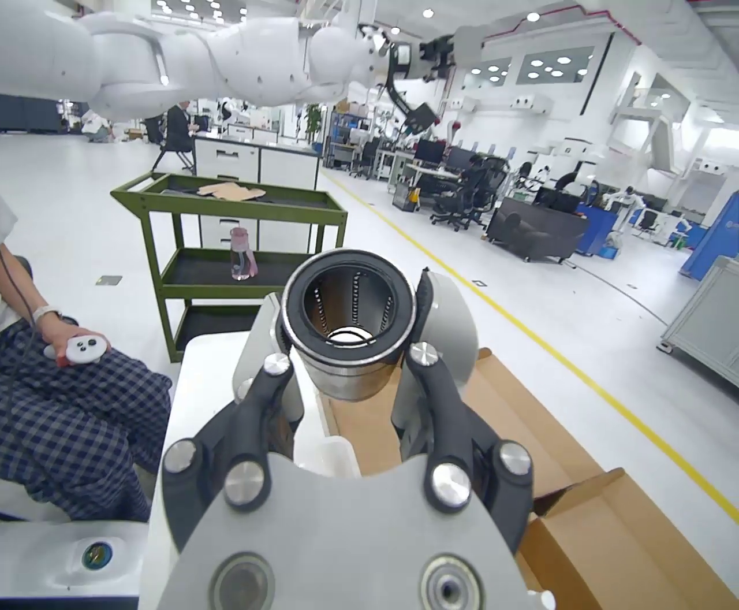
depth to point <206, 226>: 1861 mm
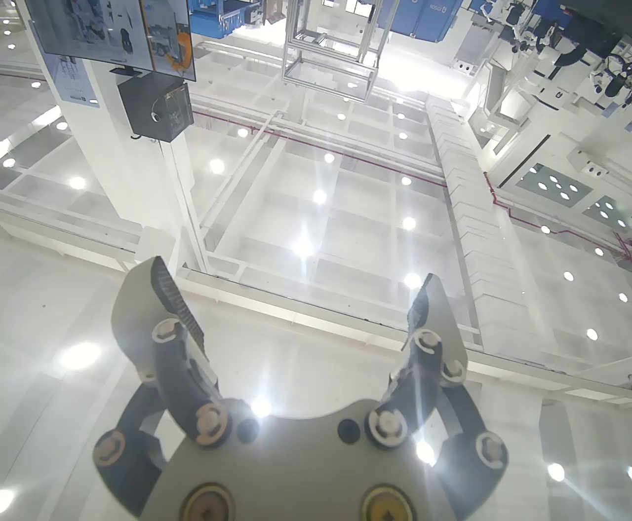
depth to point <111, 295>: 2739 mm
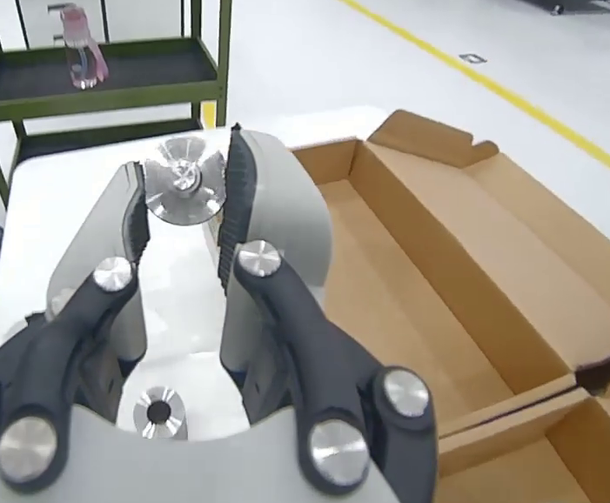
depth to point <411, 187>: 489 mm
